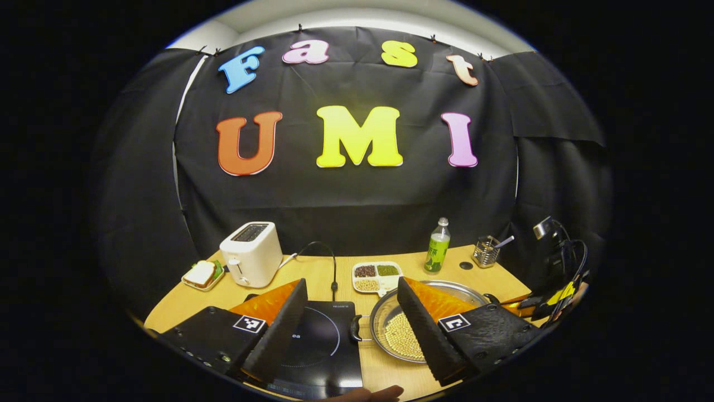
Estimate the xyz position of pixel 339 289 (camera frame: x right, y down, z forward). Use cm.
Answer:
(-4.3, 26.8, 44.1)

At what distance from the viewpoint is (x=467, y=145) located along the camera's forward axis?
63.4 centimetres

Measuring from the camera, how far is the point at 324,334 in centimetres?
23.9

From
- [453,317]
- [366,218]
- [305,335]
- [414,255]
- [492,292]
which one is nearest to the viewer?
[453,317]

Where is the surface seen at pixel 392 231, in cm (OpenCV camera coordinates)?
(15.8, 13.1, 71.9)

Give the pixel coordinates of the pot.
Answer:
(384,312)

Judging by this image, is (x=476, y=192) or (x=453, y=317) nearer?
(x=453, y=317)

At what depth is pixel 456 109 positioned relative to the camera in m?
0.60

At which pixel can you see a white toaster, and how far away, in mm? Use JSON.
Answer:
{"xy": [251, 254], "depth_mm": 385}

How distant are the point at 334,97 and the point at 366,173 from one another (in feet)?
1.25

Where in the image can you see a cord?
(334, 273)

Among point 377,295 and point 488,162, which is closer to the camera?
point 377,295

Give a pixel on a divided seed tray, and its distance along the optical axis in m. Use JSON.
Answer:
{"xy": [376, 276], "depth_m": 0.479}

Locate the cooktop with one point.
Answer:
(320, 343)

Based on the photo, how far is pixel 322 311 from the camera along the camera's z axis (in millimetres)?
304

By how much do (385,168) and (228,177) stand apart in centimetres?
65.8

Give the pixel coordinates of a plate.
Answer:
(209, 286)

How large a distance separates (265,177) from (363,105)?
510 mm

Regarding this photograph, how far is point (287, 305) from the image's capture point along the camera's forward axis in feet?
0.31

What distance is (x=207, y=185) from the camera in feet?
1.95

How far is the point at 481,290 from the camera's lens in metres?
0.35

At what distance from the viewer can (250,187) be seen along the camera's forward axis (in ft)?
2.10

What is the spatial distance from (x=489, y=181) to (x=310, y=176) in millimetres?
816
